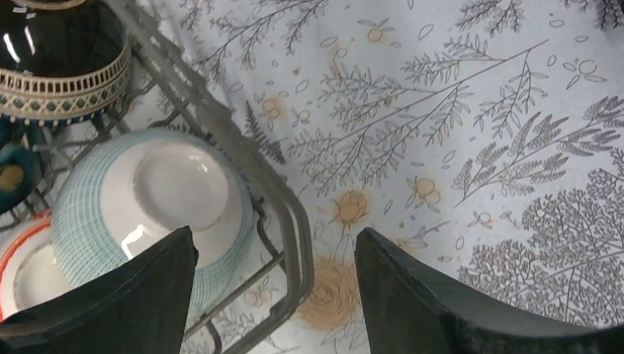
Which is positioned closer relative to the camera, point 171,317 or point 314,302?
point 171,317

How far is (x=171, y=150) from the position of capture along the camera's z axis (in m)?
0.21

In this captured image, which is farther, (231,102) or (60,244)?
(231,102)

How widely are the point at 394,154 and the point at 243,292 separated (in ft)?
0.42

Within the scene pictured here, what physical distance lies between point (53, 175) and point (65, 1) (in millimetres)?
139

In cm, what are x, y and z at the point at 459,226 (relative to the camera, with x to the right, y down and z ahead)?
(8.4, 2.8, 25.7)

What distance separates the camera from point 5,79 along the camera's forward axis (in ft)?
0.71

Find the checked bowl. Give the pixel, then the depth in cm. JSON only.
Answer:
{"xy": [156, 201], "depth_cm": 19.4}

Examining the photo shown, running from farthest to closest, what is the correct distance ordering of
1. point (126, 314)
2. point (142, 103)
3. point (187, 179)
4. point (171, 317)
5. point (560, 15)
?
1. point (142, 103)
2. point (560, 15)
3. point (187, 179)
4. point (171, 317)
5. point (126, 314)

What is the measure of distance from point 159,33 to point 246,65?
0.215ft

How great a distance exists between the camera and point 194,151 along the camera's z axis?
21.0 cm

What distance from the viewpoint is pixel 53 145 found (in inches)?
11.99

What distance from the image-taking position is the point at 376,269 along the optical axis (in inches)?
4.64

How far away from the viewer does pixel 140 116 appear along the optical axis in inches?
11.91

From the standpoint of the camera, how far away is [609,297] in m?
0.24

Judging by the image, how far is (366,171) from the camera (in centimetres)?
26.9

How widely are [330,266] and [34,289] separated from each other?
16.4cm

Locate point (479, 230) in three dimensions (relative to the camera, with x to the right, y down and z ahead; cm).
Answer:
(9.4, 3.0, 25.5)
